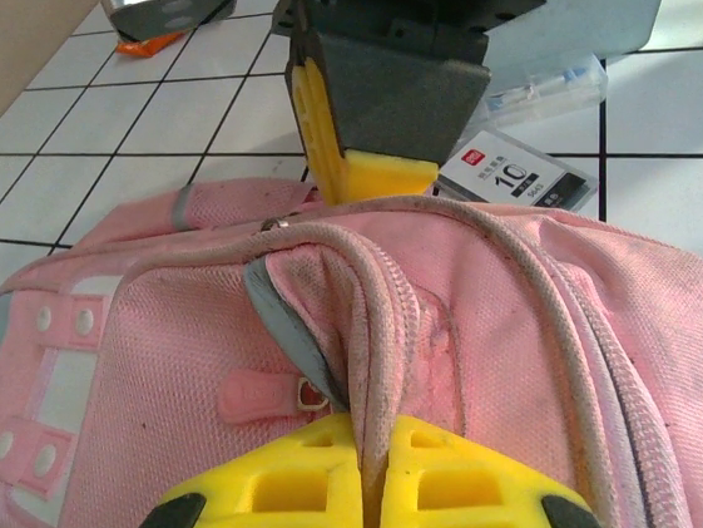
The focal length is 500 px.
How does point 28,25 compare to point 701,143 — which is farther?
point 28,25

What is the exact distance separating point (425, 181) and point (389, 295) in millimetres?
84

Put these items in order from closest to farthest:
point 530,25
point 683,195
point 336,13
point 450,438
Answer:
1. point 450,438
2. point 336,13
3. point 683,195
4. point 530,25

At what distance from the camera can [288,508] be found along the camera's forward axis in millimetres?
72

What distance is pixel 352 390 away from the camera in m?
0.085

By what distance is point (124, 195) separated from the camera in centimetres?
41.2

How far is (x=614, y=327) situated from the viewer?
0.338 feet

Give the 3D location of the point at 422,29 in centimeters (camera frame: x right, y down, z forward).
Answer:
(2.3, -7.4, 15.6)

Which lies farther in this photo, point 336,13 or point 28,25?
point 28,25

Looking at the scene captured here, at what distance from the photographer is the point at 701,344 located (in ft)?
0.336

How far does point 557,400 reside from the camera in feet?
0.300

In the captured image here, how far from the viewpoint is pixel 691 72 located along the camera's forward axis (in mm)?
325

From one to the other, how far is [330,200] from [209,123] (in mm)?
293

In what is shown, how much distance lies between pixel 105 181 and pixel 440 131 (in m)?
0.363

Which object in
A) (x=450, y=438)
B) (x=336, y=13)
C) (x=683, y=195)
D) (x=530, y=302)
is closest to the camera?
(x=450, y=438)

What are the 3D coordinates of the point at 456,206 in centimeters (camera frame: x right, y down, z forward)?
(2.6, -1.4, 12.3)

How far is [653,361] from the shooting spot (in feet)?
0.322

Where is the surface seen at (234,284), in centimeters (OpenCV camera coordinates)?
(-2.9, 0.5, 12.4)

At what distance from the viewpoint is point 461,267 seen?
0.114 m

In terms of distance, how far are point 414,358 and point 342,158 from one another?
0.085 m

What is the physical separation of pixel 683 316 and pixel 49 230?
448 mm

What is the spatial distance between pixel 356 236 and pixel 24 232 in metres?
0.424

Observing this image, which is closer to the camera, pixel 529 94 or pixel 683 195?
pixel 683 195
